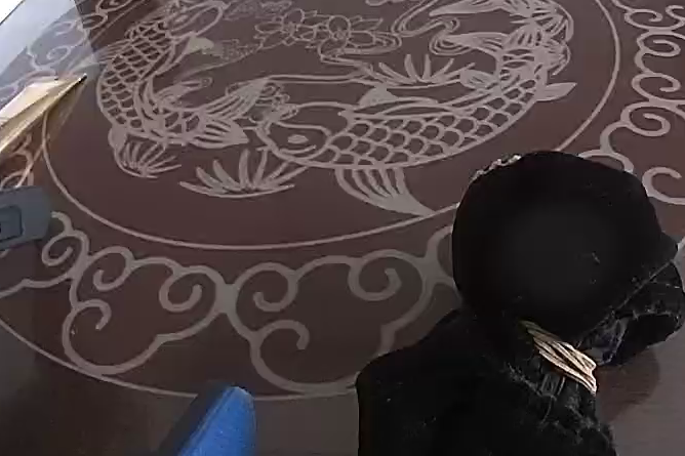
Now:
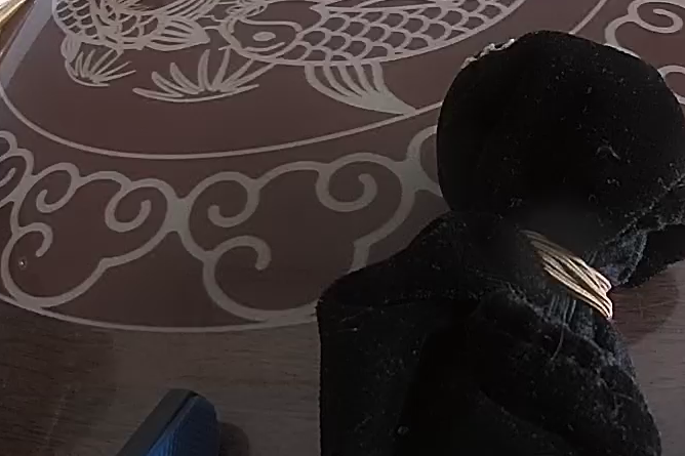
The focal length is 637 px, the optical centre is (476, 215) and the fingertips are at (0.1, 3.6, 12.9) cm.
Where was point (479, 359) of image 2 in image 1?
[485, 423]
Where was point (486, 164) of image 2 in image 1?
[490, 269]
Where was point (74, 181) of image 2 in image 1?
[128, 264]
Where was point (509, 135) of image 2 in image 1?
[513, 248]
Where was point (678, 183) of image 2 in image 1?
[650, 281]
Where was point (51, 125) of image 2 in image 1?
[103, 210]
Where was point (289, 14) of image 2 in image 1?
[319, 119]
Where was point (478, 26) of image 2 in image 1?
[487, 133]
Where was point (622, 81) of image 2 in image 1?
[605, 195]
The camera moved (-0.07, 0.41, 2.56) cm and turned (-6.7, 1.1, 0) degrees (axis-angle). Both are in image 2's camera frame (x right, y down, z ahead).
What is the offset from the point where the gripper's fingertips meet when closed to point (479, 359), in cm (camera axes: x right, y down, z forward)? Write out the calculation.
In image 1: (485, 423)
Lens distortion: too large to triangulate
Depth by eye ≈ 8.4 cm
Right of the camera = (x − centre x) × depth ÷ focal length = (479 − 476) × 8.4 ÷ 637 = 0.0 cm
Down from the camera = (y − centre y) × depth ÷ focal length = (359 − 215) × 8.4 ÷ 637 = 1.9 cm
Offset = (right, down, depth) − fingertips = (0.0, 1.9, 8.4) − (0.1, 3.6, 12.9) = (-0.1, -1.7, -4.5) cm
Between the fingers? no
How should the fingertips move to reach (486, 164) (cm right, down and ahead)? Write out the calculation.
In image 1: (490, 269)
Lens distortion: small
Without the rotation = (490, 269) rotated by (6.7, -1.1, 0) degrees = (478, 194)
Parallax in y = 194 − 164 = 30 px
Pixels from centre = 194 − 215 = -21 px
Depth = (focal length × move down − pixels from centre × move ahead) ÷ parallax = (637 × 0.41 − (-21) × 2.56) ÷ 30 = (261.17 − (-53.76)) ÷ 30 = 314.93 ÷ 30 = 10.5 cm
Right of the camera = (x − centre x) × depth ÷ focal length = (486 − 476) × 10.5 ÷ 637 = 0.2 cm
Down from the camera = (y − centre y) × depth ÷ focal length = (164 − 215) × 10.5 ÷ 637 = -0.8 cm
Offset = (right, down, depth) − fingertips = (0.2, -0.8, 10.5) − (0.1, 3.6, 12.9) = (0.1, -4.4, -2.4) cm
Between the fingers? no
